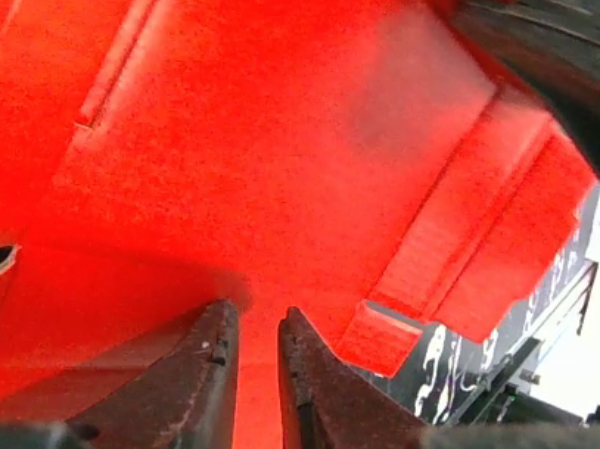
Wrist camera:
Question: What is the depth value of the spot at 162,301 in meters? Tell me briefly.
Answer: About 0.154 m.

Question: Distance from the spot at 64,33 to the spot at 292,359 in meters? Tell me briefly.
Answer: Best guess: 0.067 m.

Question: How much more distant from the viewpoint is the spot at 103,295 than the spot at 64,33 in meters? Tell me briefly.
Answer: Roughly 0.034 m.

Question: What's the length of the vector from the spot at 103,295 to the spot at 242,50 in meters? Tell me briefly.
Answer: Just about 0.061 m.

Question: When you look at this picture and think about how far things are from the camera, which would you say is nearer, the spot at 52,355 or the spot at 292,359? Tell me briefly.
Answer: The spot at 292,359, by the look of it.

Question: Estimate the camera's range to the spot at 242,50. In meters, please. Answer in a sentence.
Answer: I'd say 0.133 m.

Question: How far away does the spot at 571,3 sit from the point where this was shot in meters? Tell me briefly.
Answer: 0.123 m.

Question: So how far is the spot at 52,355 from the spot at 571,3 in meters? Tell me briefly.
Answer: Best guess: 0.129 m.

